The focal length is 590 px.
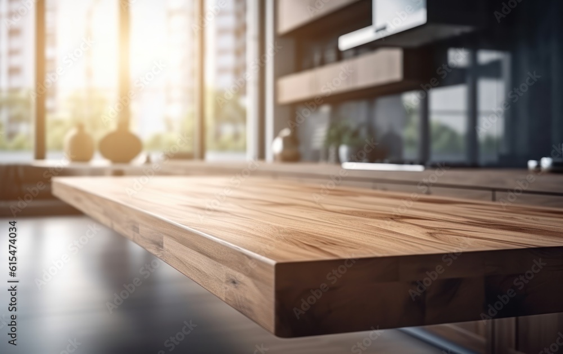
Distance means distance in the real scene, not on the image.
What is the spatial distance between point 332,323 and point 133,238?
2.41 feet

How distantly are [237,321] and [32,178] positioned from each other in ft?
12.5

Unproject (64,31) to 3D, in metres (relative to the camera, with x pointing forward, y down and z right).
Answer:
(6.05, -1.49, -2.22)

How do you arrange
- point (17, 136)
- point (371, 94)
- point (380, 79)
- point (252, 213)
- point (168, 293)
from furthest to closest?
point (17, 136), point (371, 94), point (380, 79), point (168, 293), point (252, 213)

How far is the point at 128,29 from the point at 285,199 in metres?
5.28

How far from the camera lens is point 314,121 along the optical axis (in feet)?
16.9

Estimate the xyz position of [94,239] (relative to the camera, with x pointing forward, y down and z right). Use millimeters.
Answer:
(4602, 487, -1448)

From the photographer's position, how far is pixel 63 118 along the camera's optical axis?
6031 millimetres

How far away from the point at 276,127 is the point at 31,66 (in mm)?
2554

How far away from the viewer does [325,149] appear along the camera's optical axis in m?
4.50

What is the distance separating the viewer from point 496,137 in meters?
2.88

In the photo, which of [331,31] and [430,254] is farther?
[331,31]

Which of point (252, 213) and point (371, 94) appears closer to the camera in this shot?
point (252, 213)

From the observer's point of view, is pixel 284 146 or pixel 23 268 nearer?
pixel 23 268

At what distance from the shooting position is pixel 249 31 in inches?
254

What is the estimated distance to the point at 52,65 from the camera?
597 cm

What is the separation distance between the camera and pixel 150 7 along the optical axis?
245 inches

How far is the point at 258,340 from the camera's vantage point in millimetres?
2131

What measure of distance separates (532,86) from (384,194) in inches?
57.7

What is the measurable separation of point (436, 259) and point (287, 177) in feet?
9.94

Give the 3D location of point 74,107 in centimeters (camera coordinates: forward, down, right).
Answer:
(607, -71, -212)

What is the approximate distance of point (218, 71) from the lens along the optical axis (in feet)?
20.9

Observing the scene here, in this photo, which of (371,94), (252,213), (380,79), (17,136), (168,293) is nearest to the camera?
(252,213)
